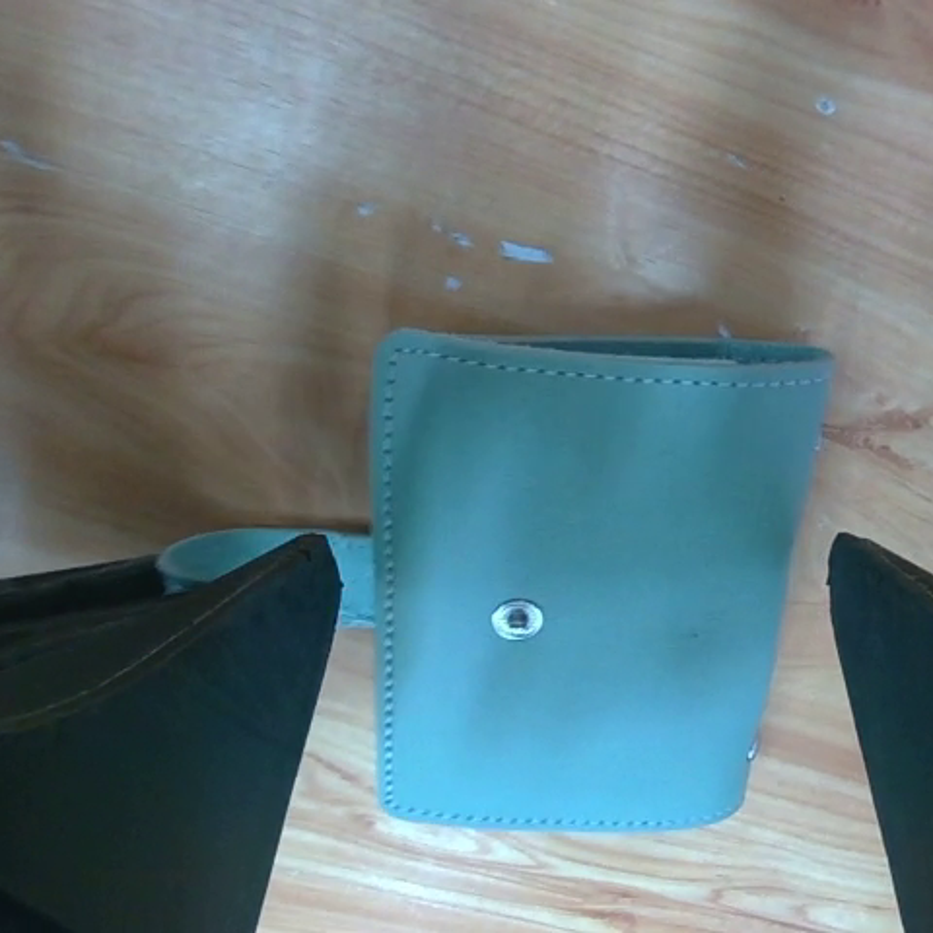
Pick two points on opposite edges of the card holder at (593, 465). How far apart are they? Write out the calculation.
Actual size ≈ 7.5 cm
Edge pixels: (376, 577), (784, 589)
Apparent size = sqrt((784 - 376)^2 + (589 - 577)^2) = 408 px
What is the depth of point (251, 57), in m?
0.125
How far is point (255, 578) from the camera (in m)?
0.123
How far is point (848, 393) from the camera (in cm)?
15.6
